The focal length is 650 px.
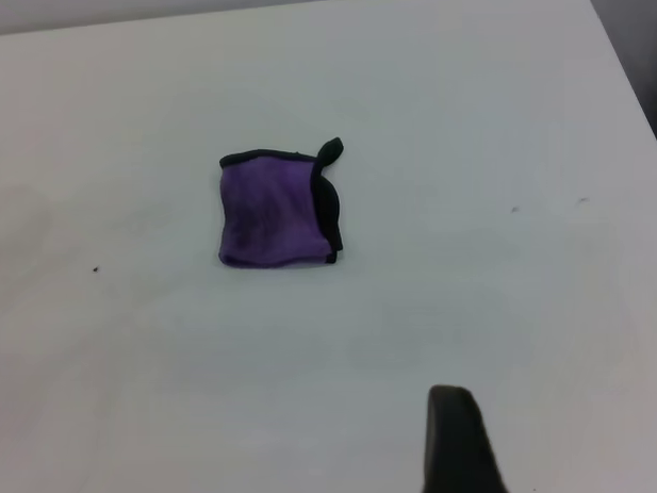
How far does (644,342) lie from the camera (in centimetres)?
50.6

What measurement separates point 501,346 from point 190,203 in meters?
0.304

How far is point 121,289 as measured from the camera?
559 mm

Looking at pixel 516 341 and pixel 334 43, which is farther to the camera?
pixel 334 43

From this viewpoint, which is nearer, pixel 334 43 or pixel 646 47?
pixel 334 43

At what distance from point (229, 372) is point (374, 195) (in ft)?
0.685

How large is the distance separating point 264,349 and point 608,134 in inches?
14.94

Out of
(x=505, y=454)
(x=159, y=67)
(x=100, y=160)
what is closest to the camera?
(x=505, y=454)

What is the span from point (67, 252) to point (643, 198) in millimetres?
513

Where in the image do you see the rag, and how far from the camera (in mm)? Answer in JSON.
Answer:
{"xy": [274, 209], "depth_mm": 582}

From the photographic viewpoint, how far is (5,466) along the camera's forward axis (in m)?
0.484

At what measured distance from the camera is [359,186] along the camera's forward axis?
1.981 feet

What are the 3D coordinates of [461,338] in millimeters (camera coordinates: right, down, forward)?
(106, 73, 518)

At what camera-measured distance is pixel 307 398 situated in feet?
1.633

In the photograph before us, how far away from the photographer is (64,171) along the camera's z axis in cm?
63.5

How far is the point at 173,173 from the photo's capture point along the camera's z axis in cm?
62.6

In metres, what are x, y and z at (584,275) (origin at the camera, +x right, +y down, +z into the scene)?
(0.210, 0.024, 0.540)

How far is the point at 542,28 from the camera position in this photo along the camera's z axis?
0.705 meters
